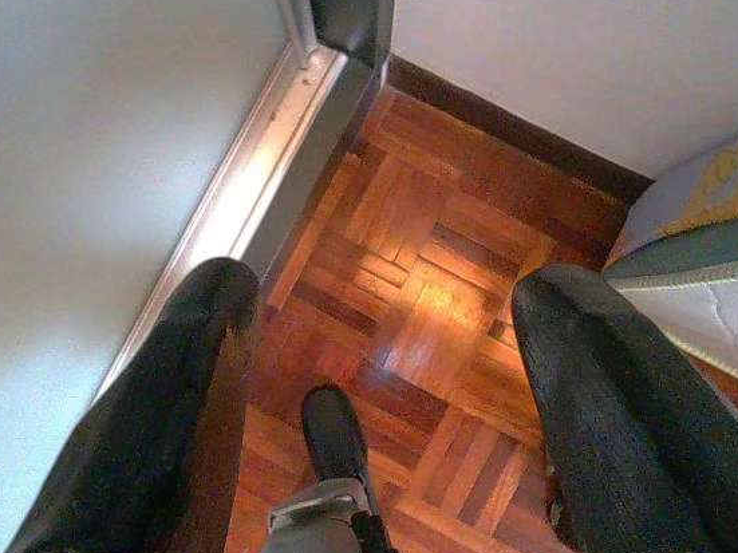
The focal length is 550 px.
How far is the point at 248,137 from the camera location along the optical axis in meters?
0.587

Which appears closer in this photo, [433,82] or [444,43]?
[444,43]

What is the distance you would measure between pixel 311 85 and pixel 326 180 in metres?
0.116

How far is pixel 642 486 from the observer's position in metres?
0.064

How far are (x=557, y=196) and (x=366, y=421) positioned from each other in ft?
1.243

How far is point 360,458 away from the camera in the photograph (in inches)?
25.62

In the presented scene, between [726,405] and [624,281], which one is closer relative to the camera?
[726,405]

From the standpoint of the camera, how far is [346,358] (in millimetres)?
692

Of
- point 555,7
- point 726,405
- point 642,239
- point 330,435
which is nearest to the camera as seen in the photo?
point 726,405

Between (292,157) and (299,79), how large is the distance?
0.091 m

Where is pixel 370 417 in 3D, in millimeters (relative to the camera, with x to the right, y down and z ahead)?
(1, 174, 683)

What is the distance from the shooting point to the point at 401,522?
0.667m

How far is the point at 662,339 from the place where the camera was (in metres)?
0.074

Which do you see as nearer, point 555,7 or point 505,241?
point 555,7

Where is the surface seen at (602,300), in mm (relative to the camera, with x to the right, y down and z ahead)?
(35, 4, 82)

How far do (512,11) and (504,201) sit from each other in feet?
0.990

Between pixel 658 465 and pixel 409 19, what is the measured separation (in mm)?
568

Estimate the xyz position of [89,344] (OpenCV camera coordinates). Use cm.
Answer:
(-25.0, 6.1, 48.0)

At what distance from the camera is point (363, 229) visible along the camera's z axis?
0.714 metres

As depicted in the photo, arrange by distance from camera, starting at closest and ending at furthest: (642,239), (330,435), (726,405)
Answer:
(726,405)
(642,239)
(330,435)

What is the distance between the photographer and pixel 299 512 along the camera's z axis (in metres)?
0.353

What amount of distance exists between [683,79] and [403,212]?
36.1cm

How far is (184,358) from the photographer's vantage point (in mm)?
68
